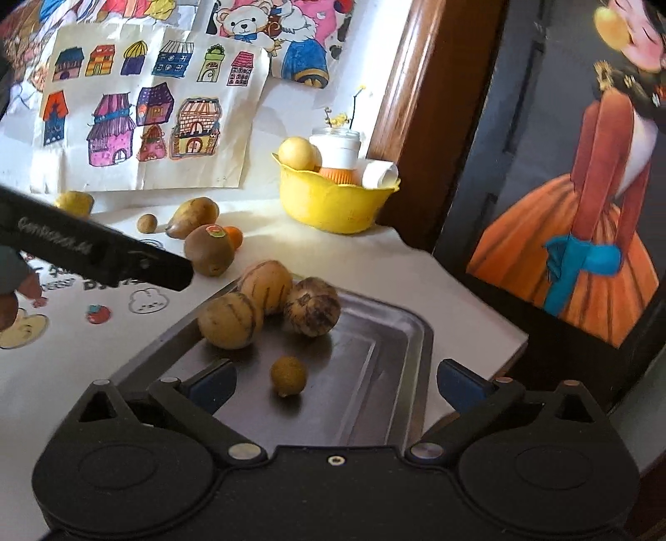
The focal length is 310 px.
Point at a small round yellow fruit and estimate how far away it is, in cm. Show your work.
Location: (288, 375)
Edges: (270, 380), (307, 372)
Size in pixels = √((307 − 270)² + (380 − 372)²) = 38 px
Actual size ≈ 2.7 cm
Depth = focal length × actual size ÷ size in pixels = 310 × 2.7 ÷ 38 = 22.0 cm
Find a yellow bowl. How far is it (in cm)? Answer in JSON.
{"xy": [333, 204], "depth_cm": 44.3}
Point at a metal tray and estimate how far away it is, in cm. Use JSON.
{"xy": [387, 346], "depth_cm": 28.2}
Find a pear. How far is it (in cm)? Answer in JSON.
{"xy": [194, 217], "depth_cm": 35.8}
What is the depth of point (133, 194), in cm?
39.9
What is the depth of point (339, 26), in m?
0.43
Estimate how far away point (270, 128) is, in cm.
49.4
